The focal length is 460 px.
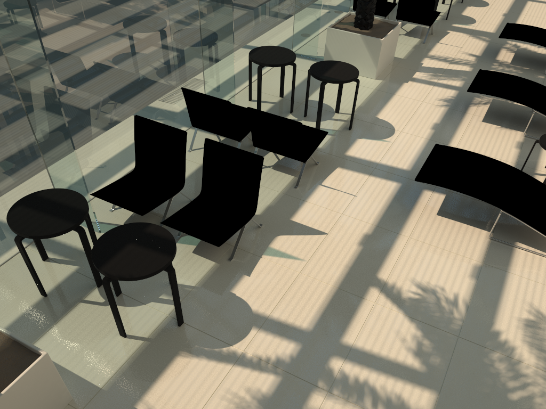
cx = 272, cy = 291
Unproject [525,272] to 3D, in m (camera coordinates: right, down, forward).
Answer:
(2.68, -0.19, 4.93)

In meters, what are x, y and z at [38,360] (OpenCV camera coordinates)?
(-1.63, 0.48, 3.22)

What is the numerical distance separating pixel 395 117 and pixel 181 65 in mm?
3282

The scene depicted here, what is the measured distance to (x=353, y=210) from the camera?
5551 mm

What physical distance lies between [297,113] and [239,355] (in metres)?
4.54

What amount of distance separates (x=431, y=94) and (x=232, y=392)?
6.41 m

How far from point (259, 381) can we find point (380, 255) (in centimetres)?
205

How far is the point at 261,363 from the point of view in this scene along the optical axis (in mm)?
4040

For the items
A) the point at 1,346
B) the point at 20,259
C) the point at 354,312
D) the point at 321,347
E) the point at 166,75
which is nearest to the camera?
the point at 1,346

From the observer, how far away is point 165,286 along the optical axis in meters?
4.61

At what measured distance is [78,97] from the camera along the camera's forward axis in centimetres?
478

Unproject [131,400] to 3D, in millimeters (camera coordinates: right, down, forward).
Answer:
(-1142, 887, 3751)

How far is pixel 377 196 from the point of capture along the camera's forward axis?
575cm

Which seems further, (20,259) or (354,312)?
(20,259)

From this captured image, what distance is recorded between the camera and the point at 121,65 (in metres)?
5.14

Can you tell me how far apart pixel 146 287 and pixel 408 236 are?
9.55ft

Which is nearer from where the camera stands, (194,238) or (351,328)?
(351,328)

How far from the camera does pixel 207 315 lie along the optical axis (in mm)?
4381

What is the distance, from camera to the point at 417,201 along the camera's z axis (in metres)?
5.72

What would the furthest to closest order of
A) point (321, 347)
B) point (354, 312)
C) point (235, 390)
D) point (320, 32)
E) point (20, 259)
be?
point (320, 32)
point (20, 259)
point (354, 312)
point (321, 347)
point (235, 390)

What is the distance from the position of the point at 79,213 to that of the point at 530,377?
4.21m

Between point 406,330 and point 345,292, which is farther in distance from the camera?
point 345,292

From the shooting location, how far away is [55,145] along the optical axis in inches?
175
